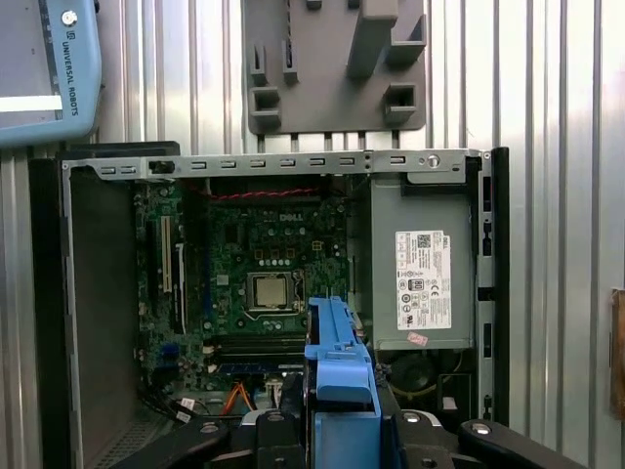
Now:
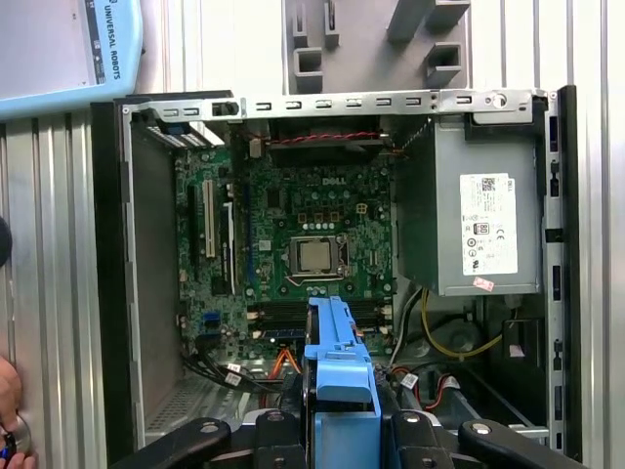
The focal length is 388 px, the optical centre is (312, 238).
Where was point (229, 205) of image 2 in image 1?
[180, 247]
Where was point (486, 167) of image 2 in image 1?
[422, 224]
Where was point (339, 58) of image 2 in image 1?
[298, 94]
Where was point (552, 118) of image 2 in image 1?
[485, 178]
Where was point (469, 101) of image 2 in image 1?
[402, 161]
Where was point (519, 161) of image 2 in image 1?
[454, 219]
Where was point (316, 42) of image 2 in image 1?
[276, 78]
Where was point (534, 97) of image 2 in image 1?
[468, 157]
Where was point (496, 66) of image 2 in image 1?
[455, 103]
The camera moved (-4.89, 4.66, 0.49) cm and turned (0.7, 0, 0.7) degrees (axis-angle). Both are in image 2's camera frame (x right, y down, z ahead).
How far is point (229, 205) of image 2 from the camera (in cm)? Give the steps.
In image 1: (180, 247)
Lens distortion: small
Corrected for the turn = (180, 247) rotated by (-0.7, 0, -0.7) degrees = (180, 253)
Parallax in x = 180 − 229 = -49 px
Pixels from centre = 180 − 312 = -132 px
Depth = (focal length × move right − pixels from centre × move ahead) ÷ parallax = (388 × (-4.89) − (-132) × 0.49) ÷ (-49) = (-1897.32 − (-64.68)) ÷ (-49) = -1832.64 ÷ (-49) = 37.4 cm
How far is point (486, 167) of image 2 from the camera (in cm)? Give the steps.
In image 1: (422, 224)
Lens distortion: small
Corrected for the turn = (422, 224) rotated by (-0.7, 0, -0.7) degrees = (422, 227)
Parallax in x = 422 − 486 = -64 px
Pixels from centre = 422 − 312 = 110 px
Depth = (focal length × move right − pixels from centre × move ahead) ÷ parallax = (388 × (-4.89) − 110 × 0.49) ÷ (-64) = (-1897.32 − 53.9) ÷ (-64) = -1951.22 ÷ (-64) = 30.5 cm
